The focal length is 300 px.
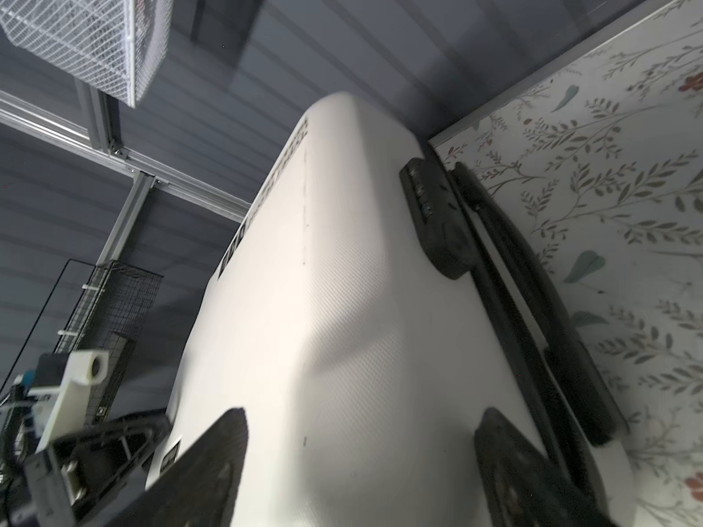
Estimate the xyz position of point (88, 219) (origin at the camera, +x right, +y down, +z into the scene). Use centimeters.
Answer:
(-57.5, -9.0, 66.6)

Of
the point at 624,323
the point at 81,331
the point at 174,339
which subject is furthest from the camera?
the point at 174,339

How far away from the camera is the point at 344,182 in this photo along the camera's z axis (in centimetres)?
15.0

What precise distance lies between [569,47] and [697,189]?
222 mm

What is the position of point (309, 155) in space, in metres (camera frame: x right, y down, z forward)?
(-0.025, -0.061, 0.177)

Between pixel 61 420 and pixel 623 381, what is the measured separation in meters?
0.461

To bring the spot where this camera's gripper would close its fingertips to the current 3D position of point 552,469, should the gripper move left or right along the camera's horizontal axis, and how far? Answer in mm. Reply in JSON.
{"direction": "right", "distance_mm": 43}

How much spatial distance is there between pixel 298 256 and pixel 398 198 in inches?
2.23

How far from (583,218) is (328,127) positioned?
219mm

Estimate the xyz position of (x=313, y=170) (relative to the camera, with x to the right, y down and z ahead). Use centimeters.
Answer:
(-2.1, -4.9, 16.7)

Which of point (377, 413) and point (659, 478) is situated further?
point (659, 478)

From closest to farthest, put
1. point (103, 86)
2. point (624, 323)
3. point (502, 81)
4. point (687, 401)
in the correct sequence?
1. point (687, 401)
2. point (624, 323)
3. point (103, 86)
4. point (502, 81)

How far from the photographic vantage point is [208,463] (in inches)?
2.95

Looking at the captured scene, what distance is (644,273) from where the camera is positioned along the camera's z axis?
197 mm

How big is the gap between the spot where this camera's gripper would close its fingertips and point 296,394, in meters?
0.027

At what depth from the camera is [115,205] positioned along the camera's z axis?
69.6cm

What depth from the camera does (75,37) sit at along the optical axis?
277 millimetres

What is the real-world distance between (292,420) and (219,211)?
0.809m

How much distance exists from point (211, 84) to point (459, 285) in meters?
0.511

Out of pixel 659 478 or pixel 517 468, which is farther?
pixel 659 478

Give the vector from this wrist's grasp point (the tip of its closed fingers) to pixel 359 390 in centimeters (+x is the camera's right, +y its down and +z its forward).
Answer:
(0.1, -0.9, 0.5)

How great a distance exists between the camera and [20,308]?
59.2 centimetres

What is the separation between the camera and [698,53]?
206 mm

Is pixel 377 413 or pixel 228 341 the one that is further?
pixel 228 341

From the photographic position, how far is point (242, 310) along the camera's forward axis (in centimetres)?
20.3

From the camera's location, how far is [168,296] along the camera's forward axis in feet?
2.398

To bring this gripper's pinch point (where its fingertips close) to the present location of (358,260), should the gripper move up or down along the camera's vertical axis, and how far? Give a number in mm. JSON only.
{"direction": "up", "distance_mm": 50}
